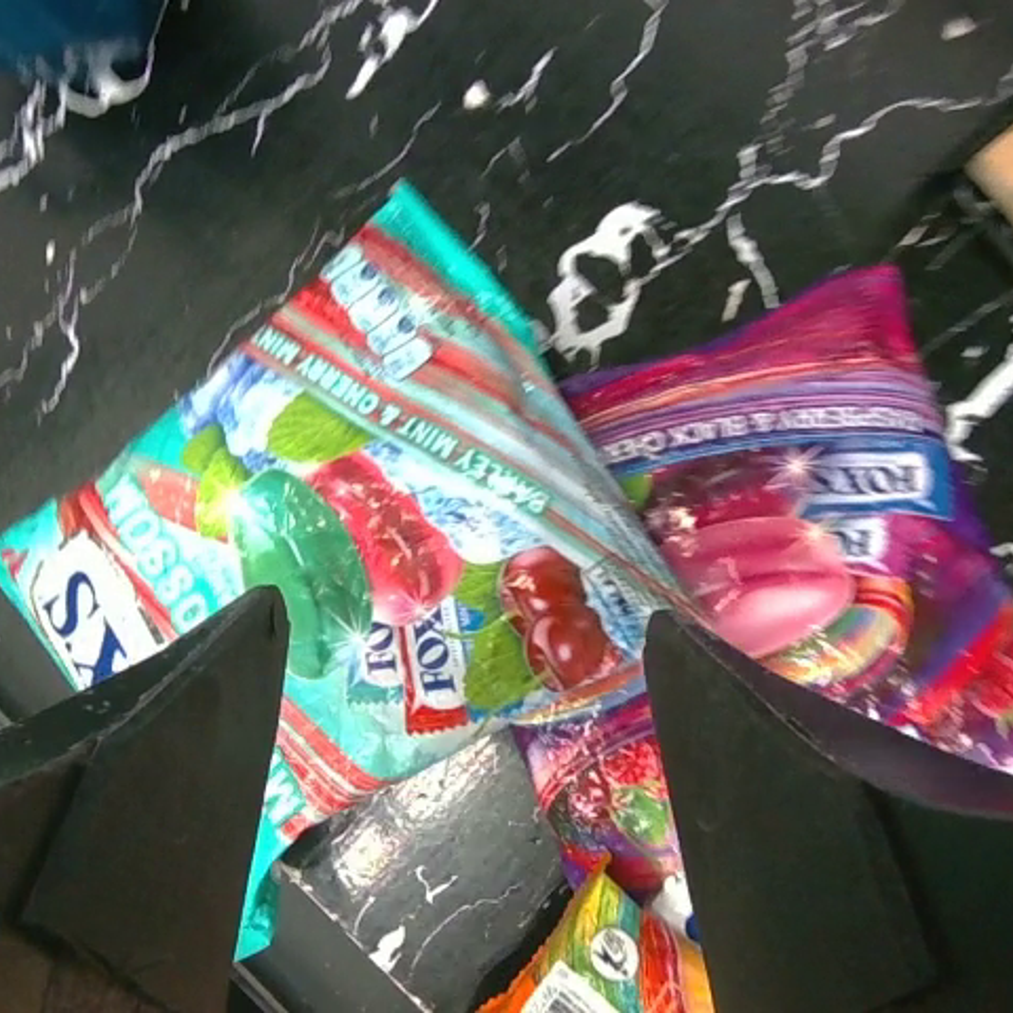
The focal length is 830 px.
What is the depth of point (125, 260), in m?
0.240
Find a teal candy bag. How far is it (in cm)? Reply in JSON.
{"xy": [385, 463], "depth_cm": 19.0}
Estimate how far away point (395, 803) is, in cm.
22.8
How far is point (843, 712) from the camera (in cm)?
9.4
